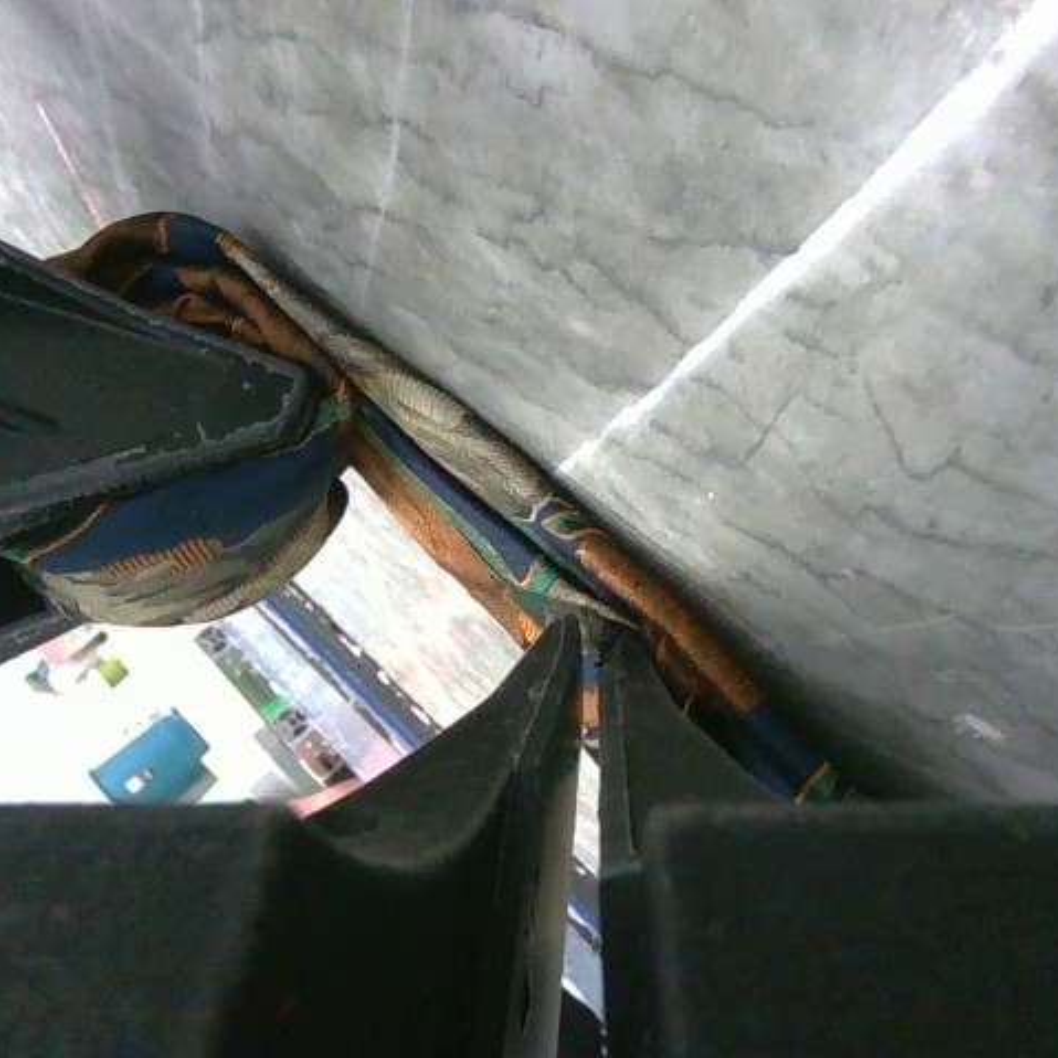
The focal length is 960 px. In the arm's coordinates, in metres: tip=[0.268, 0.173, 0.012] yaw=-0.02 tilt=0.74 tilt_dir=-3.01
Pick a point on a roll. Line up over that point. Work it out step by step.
Roll: at (195, 551)
Spot straight below the gripper: (620, 616)
Offset right in the picture ≈ -0.051 m
Offset up in the picture ≈ 0.012 m
Picture right, in the arm's axes = (cos(yaw), sin(yaw)) = (cos(-0.02), sin(-0.02)) = (1.000, -0.020)
Picture up, in the arm's axes = (-sin(yaw), cos(yaw)) = (0.020, 1.000)
Move = offset right × picture right + offset up × picture up = -0.051 × (1.000, -0.020) + 0.012 × (0.020, 1.000) = (-0.051, 0.013) m
Goal = tip + move = (0.268, 0.173) + (-0.051, 0.013) = (0.217, 0.186) m
Length of the move = √((-0.051)² + 0.013²) = 0.053 m
Lined up before the move (within 0.02 m)? 0.053 ≥ 0.02, so no
